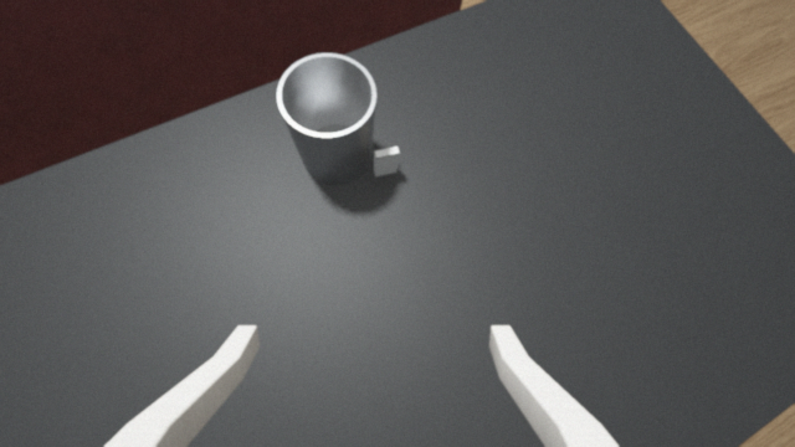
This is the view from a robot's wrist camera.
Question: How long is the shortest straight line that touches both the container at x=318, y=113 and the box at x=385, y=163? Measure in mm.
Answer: 6 mm

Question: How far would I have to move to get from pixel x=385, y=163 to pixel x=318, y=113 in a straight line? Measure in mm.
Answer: 100 mm

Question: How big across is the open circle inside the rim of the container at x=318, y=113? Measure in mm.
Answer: 85 mm

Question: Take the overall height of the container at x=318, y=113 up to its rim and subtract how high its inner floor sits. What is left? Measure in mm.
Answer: 116 mm

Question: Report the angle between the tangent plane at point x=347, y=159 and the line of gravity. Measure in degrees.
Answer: 2 degrees

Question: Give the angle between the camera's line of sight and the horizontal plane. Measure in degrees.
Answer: 72 degrees

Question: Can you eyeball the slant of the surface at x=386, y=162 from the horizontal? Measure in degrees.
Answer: 89 degrees

